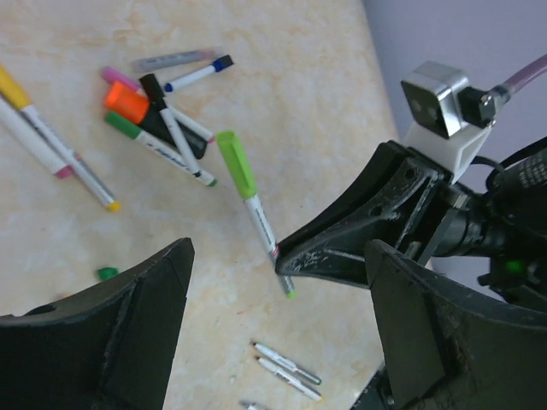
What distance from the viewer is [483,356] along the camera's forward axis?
0.063 meters

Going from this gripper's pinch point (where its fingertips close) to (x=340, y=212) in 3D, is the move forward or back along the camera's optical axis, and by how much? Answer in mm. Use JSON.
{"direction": "forward", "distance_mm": 95}

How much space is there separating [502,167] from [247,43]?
34.2 centimetres

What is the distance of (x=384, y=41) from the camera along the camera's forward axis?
774 mm

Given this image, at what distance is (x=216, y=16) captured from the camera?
16.17 inches

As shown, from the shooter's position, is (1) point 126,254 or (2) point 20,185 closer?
(2) point 20,185

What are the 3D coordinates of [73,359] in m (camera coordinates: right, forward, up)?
(-0.039, 0.063, -0.030)

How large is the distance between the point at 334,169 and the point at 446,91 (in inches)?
13.77

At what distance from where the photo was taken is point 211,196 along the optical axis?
0.365 m

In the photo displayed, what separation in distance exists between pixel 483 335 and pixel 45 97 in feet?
1.053

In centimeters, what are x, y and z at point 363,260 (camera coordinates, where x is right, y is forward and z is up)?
(6.3, 24.7, -4.1)

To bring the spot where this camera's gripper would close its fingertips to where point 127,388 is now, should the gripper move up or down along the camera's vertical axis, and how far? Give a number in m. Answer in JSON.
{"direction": "down", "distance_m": 0.028}

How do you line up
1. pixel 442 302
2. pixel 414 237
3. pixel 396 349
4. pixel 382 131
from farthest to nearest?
pixel 382 131
pixel 414 237
pixel 396 349
pixel 442 302

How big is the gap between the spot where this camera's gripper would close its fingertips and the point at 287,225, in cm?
29.8

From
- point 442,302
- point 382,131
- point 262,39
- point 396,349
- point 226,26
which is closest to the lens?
point 442,302

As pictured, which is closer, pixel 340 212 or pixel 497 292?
pixel 340 212

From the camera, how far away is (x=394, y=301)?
0.111m

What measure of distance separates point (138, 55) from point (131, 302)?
0.312 meters

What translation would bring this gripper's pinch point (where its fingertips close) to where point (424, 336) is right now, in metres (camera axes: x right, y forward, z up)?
(0.038, -0.061, -0.016)

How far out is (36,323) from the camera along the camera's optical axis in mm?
61

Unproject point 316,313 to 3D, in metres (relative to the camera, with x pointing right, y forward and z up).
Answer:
(0.054, 0.462, -0.150)

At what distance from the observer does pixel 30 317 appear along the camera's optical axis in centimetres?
7.0

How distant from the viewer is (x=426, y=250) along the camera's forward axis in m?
0.232

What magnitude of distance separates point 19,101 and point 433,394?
0.306m

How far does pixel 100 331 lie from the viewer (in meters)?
0.073

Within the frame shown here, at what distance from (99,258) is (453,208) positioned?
273mm

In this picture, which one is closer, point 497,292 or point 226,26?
point 497,292
